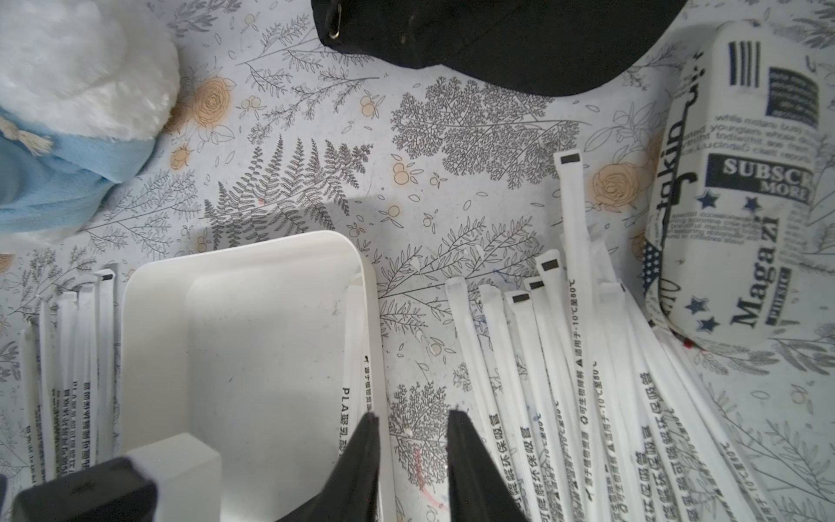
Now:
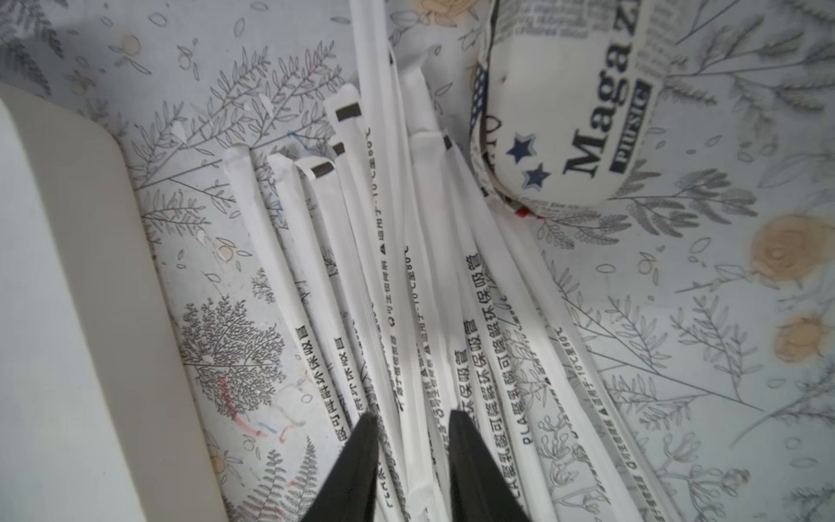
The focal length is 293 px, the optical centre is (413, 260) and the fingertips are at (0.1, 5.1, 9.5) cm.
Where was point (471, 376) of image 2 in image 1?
[650, 477]
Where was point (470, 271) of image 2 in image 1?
[644, 386]
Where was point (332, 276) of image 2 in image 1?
[520, 375]
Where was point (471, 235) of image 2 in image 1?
[642, 357]
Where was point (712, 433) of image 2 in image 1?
out of view
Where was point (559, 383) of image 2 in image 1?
[731, 496]
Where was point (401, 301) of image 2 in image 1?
[591, 404]
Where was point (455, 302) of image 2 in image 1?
[634, 409]
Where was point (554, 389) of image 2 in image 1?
[726, 501]
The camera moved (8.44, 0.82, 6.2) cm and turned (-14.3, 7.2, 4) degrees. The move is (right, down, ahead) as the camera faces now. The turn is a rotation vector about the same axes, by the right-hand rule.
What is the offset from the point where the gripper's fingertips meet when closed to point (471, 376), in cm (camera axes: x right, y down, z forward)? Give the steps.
Match in image 1: (650, 477)
Lens distortion: small
With the camera's turn undone = (650, 477) rotated by (14.3, -7.2, -4) degrees = (580, 356)
Parallax in x = 580 - 471 = 109 px
Pixels from centre = 580 - 413 = 167 px
Depth = (focal length * move right - pixels from centre * move ahead) / parallax = (293 * 8.44 - 167 * 6.2) / 109 = (2472.92 - 1035.4) / 109 = 1437.52 / 109 = 13.2 cm
Right of the camera: about 2.6 cm
Down from the camera: about 4.8 cm
Offset = (right, down, depth) - fingertips = (2.6, 4.8, 13.2) - (0.1, 5.1, 9.5) = (2.5, -0.3, 3.7) cm
Between the fingers? no
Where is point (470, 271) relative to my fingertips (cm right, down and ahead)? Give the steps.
Match in image 1: (644, 386)
Lens distortion: small
With the camera's turn undone = (644, 386) rotated by (14.3, -7.2, -4) degrees = (582, 287)
Parallax in x = 582 - 470 = 112 px
Pixels from centre = 582 - 413 = 169 px
Depth = (focal length * move right - pixels from centre * move ahead) / parallax = (293 * 8.44 - 169 * 6.2) / 112 = (2472.92 - 1047.8) / 112 = 1425.12 / 112 = 12.7 cm
Right of the camera = (x - centre x) * depth / focal length = (470 - 413) * 12.7 / 293 = 2.5 cm
Down from the camera = (y - centre y) * depth / focal length = (271 - 260) * 12.7 / 293 = 0.5 cm
Offset = (right, down, depth) - fingertips = (2.5, 0.5, 12.7) - (0.1, 5.1, 9.5) = (2.4, -4.6, 3.2) cm
Between the fingers? no
